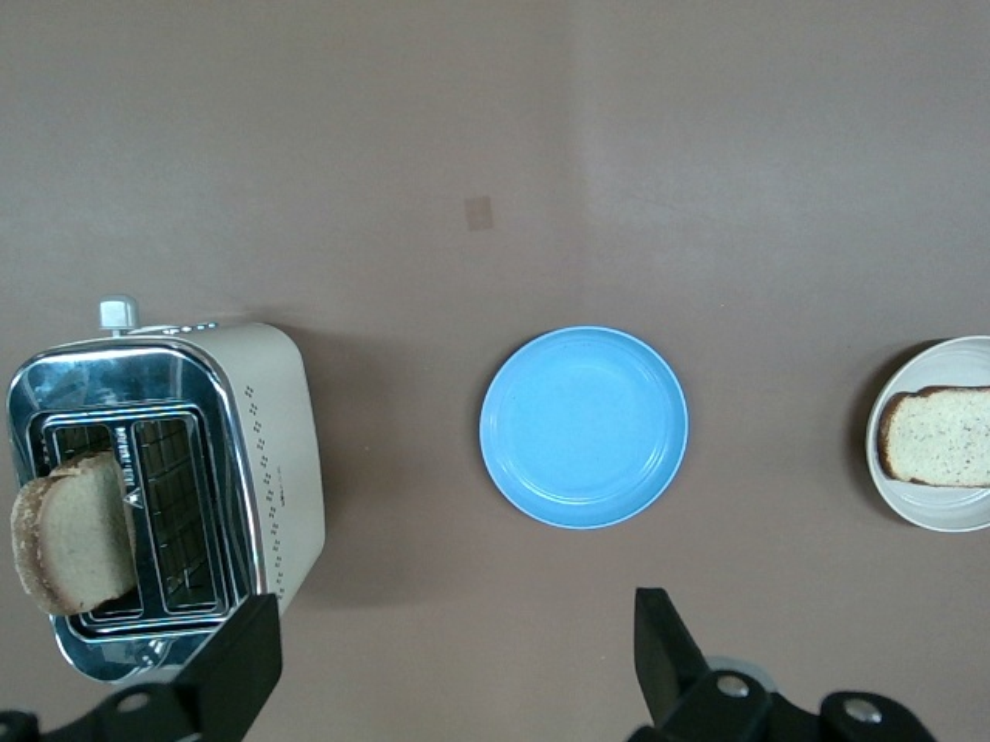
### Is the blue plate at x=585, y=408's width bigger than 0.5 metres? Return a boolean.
false

